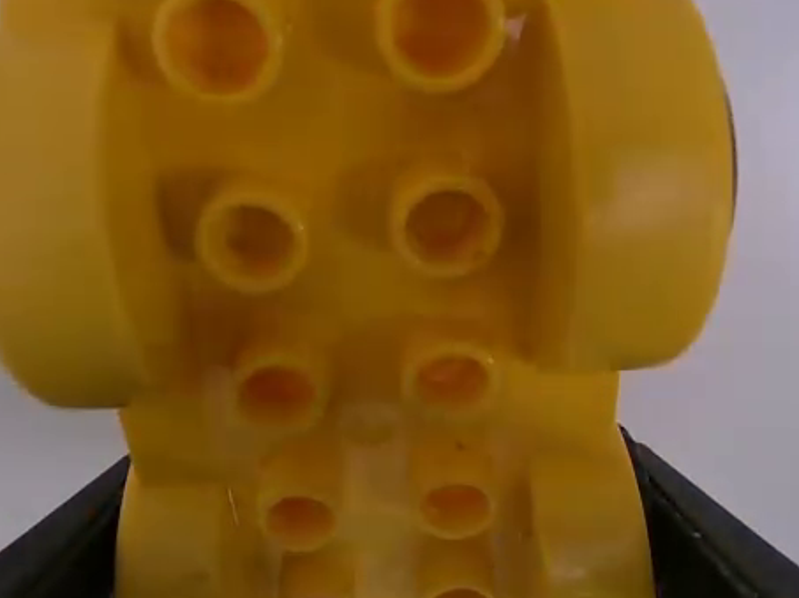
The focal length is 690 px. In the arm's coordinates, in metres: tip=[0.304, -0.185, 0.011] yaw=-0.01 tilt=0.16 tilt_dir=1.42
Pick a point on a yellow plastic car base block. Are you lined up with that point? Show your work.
Yellow plastic car base block: at (367, 318)
Going straight down, the gripper lands at: (385, 485)
Gap right in the picture ≈ -0.002 m
Gap up in the picture ≈ 0.034 m
Picture right, in the arm's axes = (cos(yaw), sin(yaw)) = (cos(-0.01), sin(-0.01)) = (1.000, -0.010)
Picture up, in the arm's axes = (-sin(yaw), cos(yaw)) = (0.010, 1.000)
Move = gap right · picture right + gap up · picture up = -0.002 · (1.000, -0.010) + 0.034 · (0.010, 1.000) = (-0.002, 0.034) m
New position = tip + move = (0.304, -0.185) + (-0.002, 0.034) = (0.302, -0.151) m
Distance to move = √((-0.002)² + 0.034²) = 0.034 m
Lined up (within 0.02 m)? 0.034 ≥ 0.02, so no
